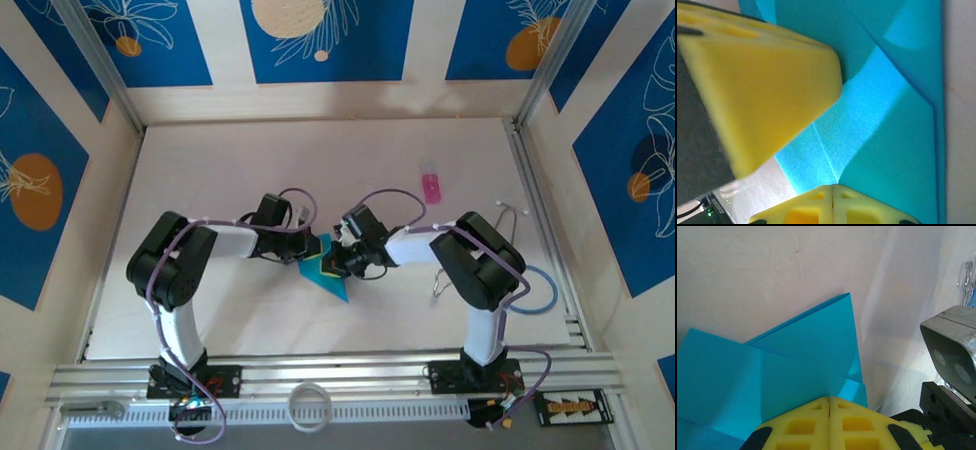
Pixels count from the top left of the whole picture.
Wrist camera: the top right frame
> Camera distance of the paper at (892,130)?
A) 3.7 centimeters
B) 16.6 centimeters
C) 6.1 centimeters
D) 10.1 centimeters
C)
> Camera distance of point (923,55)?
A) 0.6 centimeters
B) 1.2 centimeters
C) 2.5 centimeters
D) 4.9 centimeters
D)
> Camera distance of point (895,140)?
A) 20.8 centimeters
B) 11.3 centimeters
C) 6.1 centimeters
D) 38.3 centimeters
C)
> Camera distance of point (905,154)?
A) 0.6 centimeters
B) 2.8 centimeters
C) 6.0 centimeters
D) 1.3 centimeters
C)
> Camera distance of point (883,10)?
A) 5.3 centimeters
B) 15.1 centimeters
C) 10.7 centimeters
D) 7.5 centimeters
A)
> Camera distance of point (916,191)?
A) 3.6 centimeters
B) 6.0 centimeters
B)
